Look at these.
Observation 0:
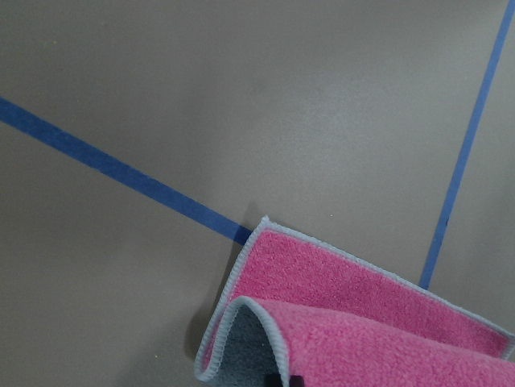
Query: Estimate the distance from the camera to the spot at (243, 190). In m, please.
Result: ~0.226 m
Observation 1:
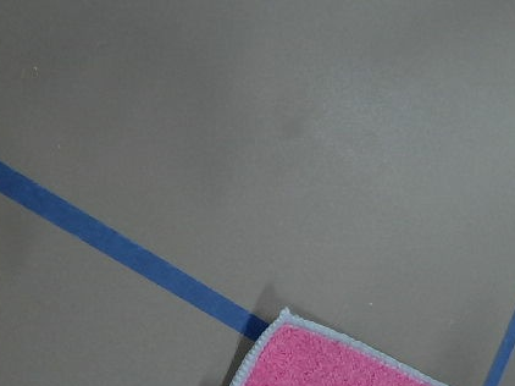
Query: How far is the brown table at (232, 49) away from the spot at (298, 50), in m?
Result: ~0.033 m
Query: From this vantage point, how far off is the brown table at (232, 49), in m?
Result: ~0.253 m
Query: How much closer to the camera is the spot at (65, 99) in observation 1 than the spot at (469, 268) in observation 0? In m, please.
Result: 0.073 m
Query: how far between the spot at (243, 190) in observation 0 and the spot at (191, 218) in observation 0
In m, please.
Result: ~0.036 m
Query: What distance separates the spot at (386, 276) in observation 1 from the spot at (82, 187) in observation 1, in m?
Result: ~0.154 m
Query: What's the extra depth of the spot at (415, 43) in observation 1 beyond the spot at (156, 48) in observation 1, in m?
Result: ~0.054 m
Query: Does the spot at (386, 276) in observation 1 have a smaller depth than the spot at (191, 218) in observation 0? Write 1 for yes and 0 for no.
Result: 0
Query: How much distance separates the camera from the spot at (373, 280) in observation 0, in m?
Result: ~0.256 m
